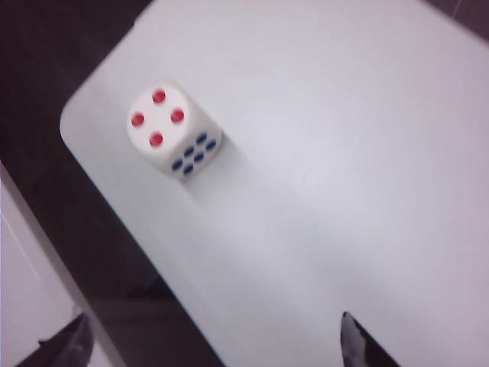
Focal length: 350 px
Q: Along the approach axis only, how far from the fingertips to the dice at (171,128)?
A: Something like 27.7 centimetres.
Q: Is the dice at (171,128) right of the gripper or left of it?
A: My answer: left.
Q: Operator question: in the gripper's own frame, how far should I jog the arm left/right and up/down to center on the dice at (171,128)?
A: Go 7.8 centimetres left and 6.1 centimetres down.
